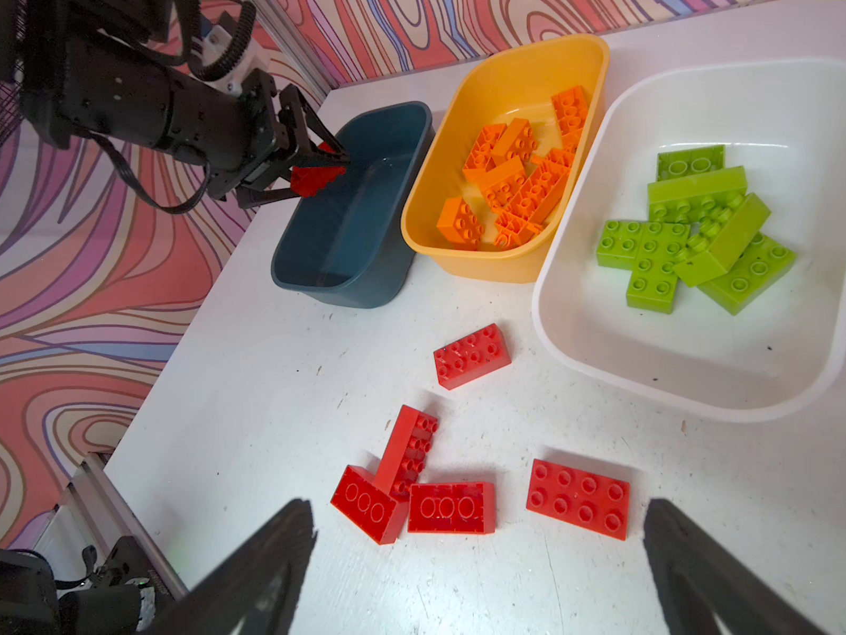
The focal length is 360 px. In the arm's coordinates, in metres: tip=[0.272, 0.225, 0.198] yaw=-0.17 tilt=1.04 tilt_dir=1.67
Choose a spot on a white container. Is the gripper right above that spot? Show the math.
White container: at (700, 385)
Where the gripper would land: (578, 525)
Offset right in the picture ≈ 0.092 m
Offset up in the picture ≈ 0.078 m
Picture right, in the arm's axes = (cos(yaw), sin(yaw)) = (cos(-0.17), sin(-0.17)) = (0.986, -0.169)
Picture up, in the arm's axes = (-sin(yaw), cos(yaw)) = (0.169, 0.986)
Move = offset right * picture right + offset up * picture up = 0.092 * (0.986, -0.169) + 0.078 * (0.169, 0.986) = (0.104, 0.061) m
Target = tip + move = (0.272, 0.225) + (0.104, 0.061) = (0.376, 0.286) m
Length of the move = sqrt(0.104^2 + 0.061^2) = 0.121 m
Lined up (within 0.02 m)? 0.121 >= 0.02, so no
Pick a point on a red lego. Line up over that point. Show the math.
Red lego: at (310, 179)
Where the gripper would land: (578, 525)
Offset right in the picture ≈ -0.222 m
Offset up in the picture ≈ 0.308 m
Picture right, in the arm's axes = (cos(yaw), sin(yaw)) = (cos(-0.17), sin(-0.17)) = (0.986, -0.169)
Picture up, in the arm's axes = (-sin(yaw), cos(yaw)) = (0.169, 0.986)
Move = offset right * picture right + offset up * picture up = -0.222 * (0.986, -0.169) + 0.308 * (0.169, 0.986) = (-0.167, 0.341) m
Target = tip + move = (0.272, 0.225) + (-0.167, 0.341) = (0.105, 0.566) m
Length of the move = sqrt((-0.167)^2 + 0.341^2) = 0.380 m
Lined up before the move (within 0.02 m)? 0.380 >= 0.02, so no
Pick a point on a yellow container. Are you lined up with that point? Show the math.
Yellow container: at (481, 263)
Where the gripper would land: (578, 525)
Offset right in the picture ≈ -0.049 m
Offset up in the picture ≈ 0.184 m
Picture right, in the arm's axes = (cos(yaw), sin(yaw)) = (cos(-0.17), sin(-0.17)) = (0.986, -0.169)
Picture up, in the arm's axes = (-sin(yaw), cos(yaw)) = (0.169, 0.986)
Move = offset right * picture right + offset up * picture up = -0.049 * (0.986, -0.169) + 0.184 * (0.169, 0.986) = (-0.017, 0.190) m
Target = tip + move = (0.272, 0.225) + (-0.017, 0.190) = (0.255, 0.415) m
Length of the move = sqrt((-0.017)^2 + 0.190^2) = 0.191 m
Lined up (within 0.02 m)? 0.191 >= 0.02, so no
